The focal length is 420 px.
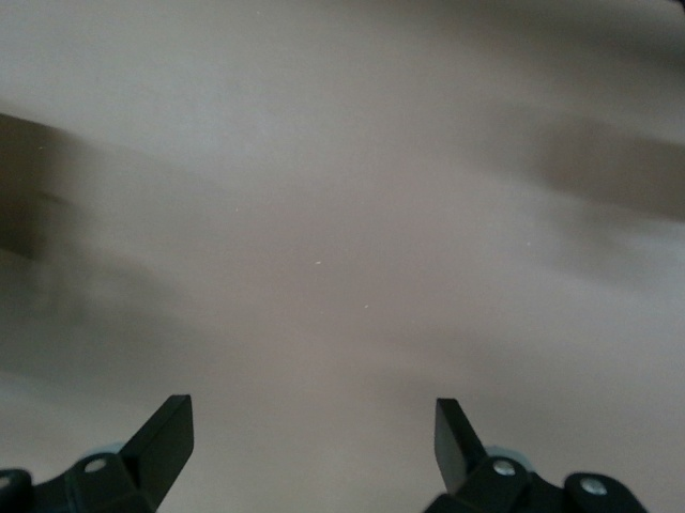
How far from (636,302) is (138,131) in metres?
0.71

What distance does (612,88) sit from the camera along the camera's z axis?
1.723ft

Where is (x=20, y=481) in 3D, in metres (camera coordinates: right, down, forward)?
(-0.090, 0.062, 0.114)

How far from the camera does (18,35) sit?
1.780ft

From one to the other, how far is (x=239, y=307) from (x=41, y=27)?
45.1 cm

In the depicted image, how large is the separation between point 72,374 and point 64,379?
0.01m

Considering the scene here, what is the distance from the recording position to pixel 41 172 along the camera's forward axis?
0.56 m

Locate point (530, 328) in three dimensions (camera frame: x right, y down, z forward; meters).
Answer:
(0.255, 0.097, 0.569)

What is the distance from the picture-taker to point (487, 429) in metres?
0.59

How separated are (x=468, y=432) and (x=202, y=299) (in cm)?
51.6

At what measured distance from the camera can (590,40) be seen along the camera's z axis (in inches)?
20.43

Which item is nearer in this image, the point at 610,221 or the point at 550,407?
the point at 610,221

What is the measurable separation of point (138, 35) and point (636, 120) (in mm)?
656

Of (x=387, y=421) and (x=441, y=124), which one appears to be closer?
(x=441, y=124)

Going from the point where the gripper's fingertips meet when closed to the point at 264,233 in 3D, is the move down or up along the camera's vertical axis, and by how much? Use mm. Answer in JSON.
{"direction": "up", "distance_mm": 93}

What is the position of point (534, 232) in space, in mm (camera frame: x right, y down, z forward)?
(253, -34, 552)

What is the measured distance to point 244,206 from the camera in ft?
1.84

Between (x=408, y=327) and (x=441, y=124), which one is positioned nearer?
(x=441, y=124)

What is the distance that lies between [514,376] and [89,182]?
0.65 m

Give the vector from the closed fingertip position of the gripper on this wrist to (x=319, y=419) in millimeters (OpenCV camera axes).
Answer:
(-26, 174, 434)

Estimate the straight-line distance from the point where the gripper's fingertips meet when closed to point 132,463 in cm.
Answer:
7.0

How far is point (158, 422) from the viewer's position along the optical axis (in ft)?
0.42

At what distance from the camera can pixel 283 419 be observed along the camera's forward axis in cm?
59.9

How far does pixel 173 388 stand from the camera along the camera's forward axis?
1.966 feet

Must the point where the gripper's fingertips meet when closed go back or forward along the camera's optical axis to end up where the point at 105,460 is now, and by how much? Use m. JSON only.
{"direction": "back", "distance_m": 0.050}
